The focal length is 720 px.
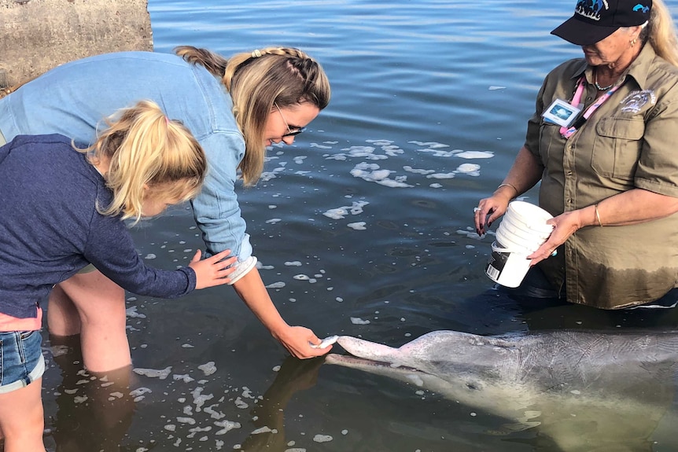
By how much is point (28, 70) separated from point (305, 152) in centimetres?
375

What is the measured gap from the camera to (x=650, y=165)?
14.2ft

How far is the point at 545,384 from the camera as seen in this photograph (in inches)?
179

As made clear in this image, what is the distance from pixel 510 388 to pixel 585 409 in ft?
1.53

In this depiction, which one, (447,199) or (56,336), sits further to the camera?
(447,199)

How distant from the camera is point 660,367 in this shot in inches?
179

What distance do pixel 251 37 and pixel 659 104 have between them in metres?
9.24

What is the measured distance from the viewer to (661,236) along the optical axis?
4633mm

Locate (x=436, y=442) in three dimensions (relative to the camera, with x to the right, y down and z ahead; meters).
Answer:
(0.56, 1.24, 4.11)

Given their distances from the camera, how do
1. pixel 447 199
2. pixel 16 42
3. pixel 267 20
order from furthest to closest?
pixel 267 20 → pixel 16 42 → pixel 447 199

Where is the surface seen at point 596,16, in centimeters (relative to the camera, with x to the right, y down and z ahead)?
(154, -125, 427)

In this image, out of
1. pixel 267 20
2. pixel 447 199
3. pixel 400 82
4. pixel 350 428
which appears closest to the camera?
pixel 350 428

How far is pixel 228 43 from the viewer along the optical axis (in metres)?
12.1

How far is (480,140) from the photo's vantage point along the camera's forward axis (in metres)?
8.40

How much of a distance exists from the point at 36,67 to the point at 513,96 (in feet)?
20.4

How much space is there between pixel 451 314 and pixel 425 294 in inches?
12.2

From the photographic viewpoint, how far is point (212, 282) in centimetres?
369

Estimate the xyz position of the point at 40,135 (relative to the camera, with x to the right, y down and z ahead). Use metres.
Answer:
(-1.28, -0.39, 3.06)

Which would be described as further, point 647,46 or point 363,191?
point 363,191

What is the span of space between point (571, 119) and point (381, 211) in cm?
253

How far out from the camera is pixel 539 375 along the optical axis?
15.1ft

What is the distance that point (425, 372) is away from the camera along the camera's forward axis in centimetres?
467

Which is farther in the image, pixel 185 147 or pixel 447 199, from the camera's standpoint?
pixel 447 199
